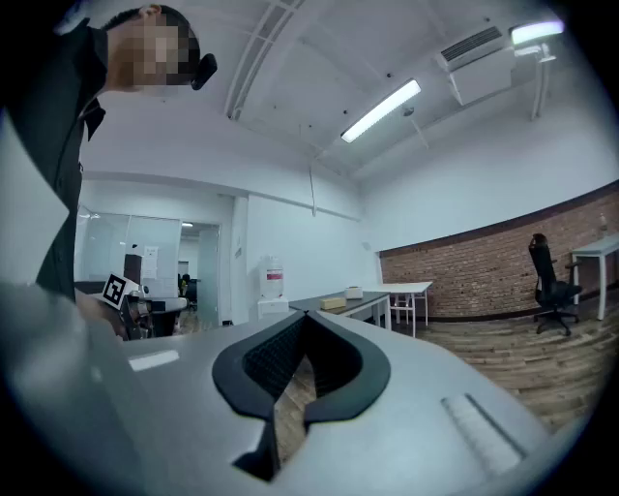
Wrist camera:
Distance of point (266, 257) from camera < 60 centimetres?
no

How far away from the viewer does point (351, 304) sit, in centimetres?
132.7 centimetres from the camera.

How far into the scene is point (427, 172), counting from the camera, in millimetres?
Roughly 1878 millimetres from the viewpoint.

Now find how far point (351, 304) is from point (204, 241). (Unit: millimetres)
3537 millimetres or so.

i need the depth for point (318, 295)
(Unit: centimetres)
I'd say 197.7 centimetres.

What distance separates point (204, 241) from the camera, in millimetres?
Its depth is about 3147 millimetres.

